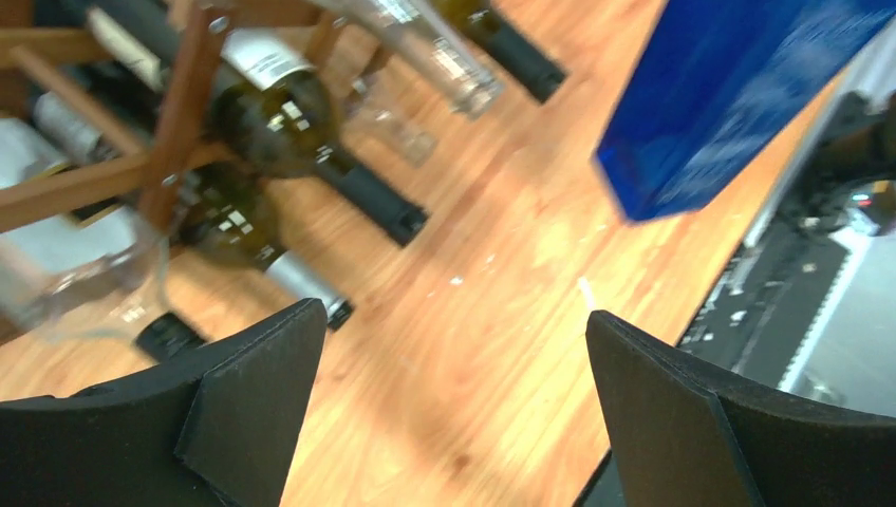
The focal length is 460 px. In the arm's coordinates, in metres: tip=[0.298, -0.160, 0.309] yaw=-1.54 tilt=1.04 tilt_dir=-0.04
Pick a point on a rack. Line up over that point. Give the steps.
Rack: pixel (38, 50)
Going straight down, the gripper lands at: (421, 326)
Error right in the picture: about -0.240 m
Error up in the picture: about 0.155 m
Picture right, in the arm's axes = (cos(yaw), sin(yaw)) = (cos(-1.54), sin(-1.54)) = (0.031, -1.000)
Picture up, in the arm's axes = (-sin(yaw), cos(yaw)) = (1.000, 0.031)
Move = error right * picture right + error up * picture up = -0.240 * (0.031, -1.000) + 0.155 * (1.000, 0.031) = (0.148, 0.245) m
Goal = tip + move = (0.298, -0.160) + (0.148, 0.245) = (0.446, 0.085) m
Distance to move = sqrt(0.148^2 + 0.245^2) = 0.286 m
Lined up to begin with (within 0.02 m)? 0.286 >= 0.02, so no
